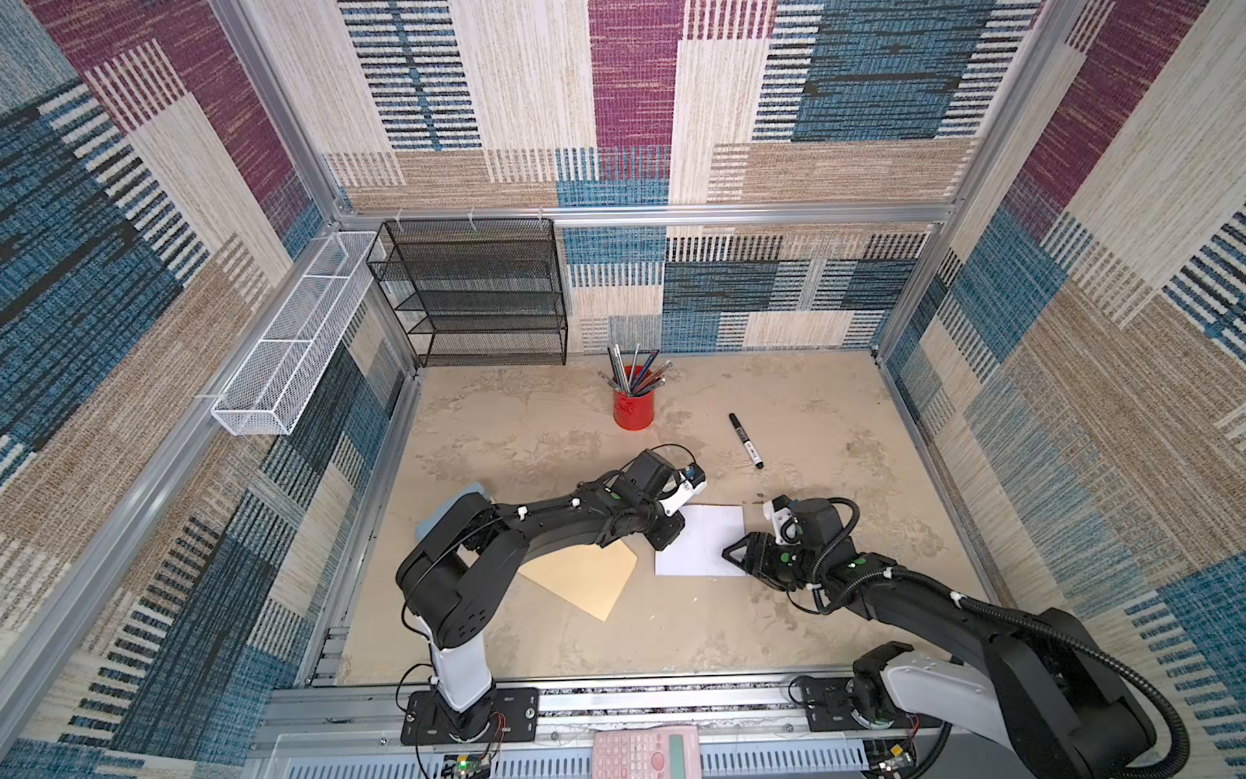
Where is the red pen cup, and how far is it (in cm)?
(633, 411), 103.6 cm
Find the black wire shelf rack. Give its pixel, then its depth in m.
(463, 291), 1.105 m
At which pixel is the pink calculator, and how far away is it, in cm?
(641, 753), 70.7 cm
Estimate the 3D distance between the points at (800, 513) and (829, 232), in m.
0.619
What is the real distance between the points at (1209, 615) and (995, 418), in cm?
39.0
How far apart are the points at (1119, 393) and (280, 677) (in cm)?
131.2
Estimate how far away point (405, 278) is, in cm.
106.0
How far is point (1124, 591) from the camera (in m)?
0.666
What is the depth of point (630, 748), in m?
0.709
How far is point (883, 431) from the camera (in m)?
1.095
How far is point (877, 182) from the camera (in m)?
0.932
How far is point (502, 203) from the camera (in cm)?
94.9
